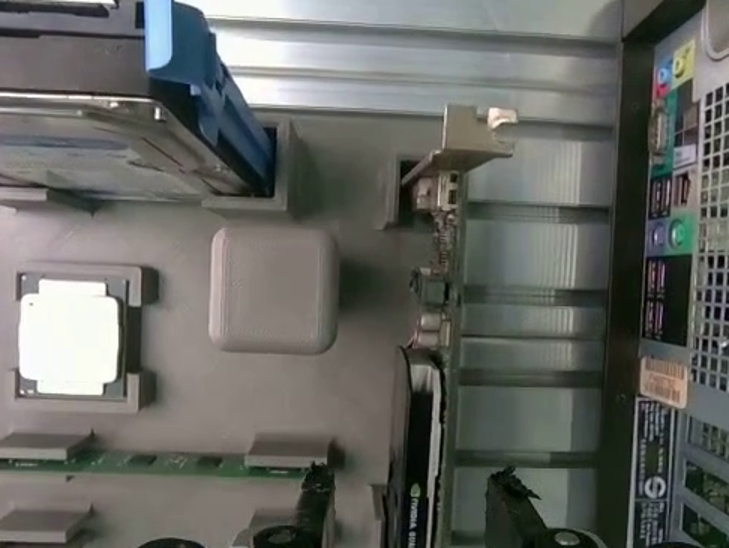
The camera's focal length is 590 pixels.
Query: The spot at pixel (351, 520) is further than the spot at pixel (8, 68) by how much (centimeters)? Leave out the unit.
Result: 15.0
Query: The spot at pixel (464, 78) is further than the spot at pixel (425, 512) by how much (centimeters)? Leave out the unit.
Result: 8.4
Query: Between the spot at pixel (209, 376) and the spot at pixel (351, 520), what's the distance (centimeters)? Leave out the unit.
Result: 9.5
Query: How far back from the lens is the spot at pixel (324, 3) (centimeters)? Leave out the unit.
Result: 28.3
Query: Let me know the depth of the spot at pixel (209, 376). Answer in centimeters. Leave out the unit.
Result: 27.3
